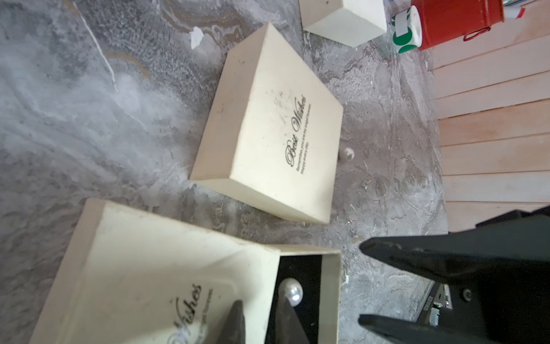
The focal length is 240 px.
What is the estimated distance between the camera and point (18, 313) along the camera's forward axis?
0.074m

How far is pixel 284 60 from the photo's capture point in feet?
0.414

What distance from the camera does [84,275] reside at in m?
0.061

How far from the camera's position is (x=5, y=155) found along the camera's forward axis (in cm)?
7.4

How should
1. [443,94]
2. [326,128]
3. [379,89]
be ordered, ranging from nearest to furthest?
[326,128] → [379,89] → [443,94]

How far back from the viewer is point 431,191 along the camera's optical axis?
0.488 meters

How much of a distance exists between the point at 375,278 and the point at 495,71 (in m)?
0.556

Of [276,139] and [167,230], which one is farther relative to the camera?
[276,139]

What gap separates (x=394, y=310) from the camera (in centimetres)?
31.8

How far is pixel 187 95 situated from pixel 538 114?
713 millimetres

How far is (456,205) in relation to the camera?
0.635 metres

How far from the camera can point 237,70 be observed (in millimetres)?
124

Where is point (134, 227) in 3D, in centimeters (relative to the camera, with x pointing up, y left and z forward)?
(-1.6, 4.3, 7.0)

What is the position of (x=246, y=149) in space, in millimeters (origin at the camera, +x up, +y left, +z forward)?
(9, 13, 104)

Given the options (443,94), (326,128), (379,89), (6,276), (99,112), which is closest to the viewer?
(6,276)

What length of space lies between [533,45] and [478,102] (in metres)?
0.122

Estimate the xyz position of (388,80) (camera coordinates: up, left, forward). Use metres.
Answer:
(0.119, -0.155, 0.342)

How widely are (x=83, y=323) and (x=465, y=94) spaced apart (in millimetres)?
751

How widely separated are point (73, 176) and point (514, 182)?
77.0 centimetres

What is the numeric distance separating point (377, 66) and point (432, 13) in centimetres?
21.4

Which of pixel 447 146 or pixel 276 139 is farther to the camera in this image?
pixel 447 146

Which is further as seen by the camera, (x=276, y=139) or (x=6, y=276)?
(x=276, y=139)

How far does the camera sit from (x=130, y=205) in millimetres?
100
